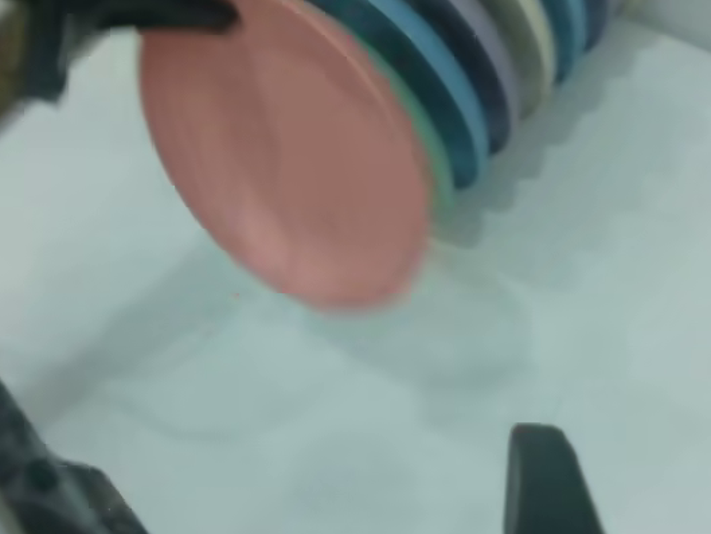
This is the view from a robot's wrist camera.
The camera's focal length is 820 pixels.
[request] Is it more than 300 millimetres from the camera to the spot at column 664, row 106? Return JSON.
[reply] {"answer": true}
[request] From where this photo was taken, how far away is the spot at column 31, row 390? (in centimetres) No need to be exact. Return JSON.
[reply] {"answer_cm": 73}
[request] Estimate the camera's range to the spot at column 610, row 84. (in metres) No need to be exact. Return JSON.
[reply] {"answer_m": 0.67}
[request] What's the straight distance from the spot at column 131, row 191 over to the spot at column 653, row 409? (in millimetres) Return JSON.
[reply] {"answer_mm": 521}
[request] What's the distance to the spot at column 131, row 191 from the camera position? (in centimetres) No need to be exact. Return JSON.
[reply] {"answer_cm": 81}
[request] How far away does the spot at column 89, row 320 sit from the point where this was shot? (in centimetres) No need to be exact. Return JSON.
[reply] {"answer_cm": 74}
